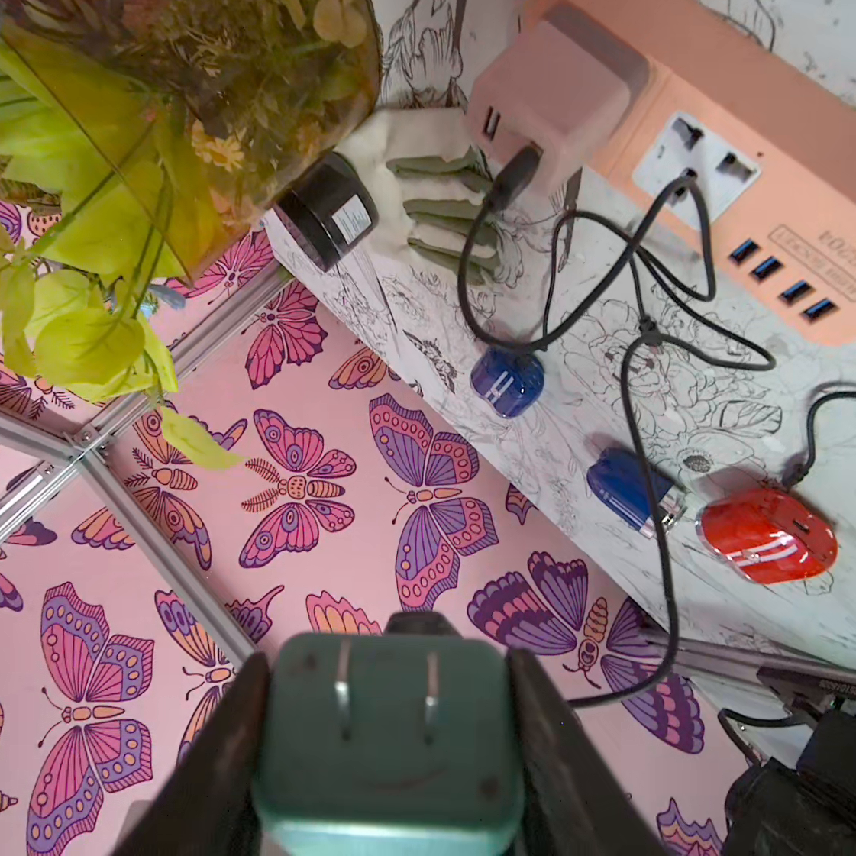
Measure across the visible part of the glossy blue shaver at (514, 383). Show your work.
Real size ≈ 5.5 cm
Edge pixels: (484, 353), (534, 403)
Apparent size = √((534 − 484)² + (403 − 353)²) = 71 px
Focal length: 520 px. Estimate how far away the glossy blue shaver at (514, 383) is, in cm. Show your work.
Distance from the camera = focal length × real size ÷ apparent size = 520 × 5.5 ÷ 71 = 40.3 cm
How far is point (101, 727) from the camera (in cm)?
66.9
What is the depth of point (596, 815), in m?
0.061
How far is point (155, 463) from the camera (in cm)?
77.2
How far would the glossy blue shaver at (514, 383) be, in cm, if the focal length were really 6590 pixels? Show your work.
Distance from the camera = focal length × real size ÷ apparent size = 6590 × 5.5 ÷ 71 = 510.5 cm
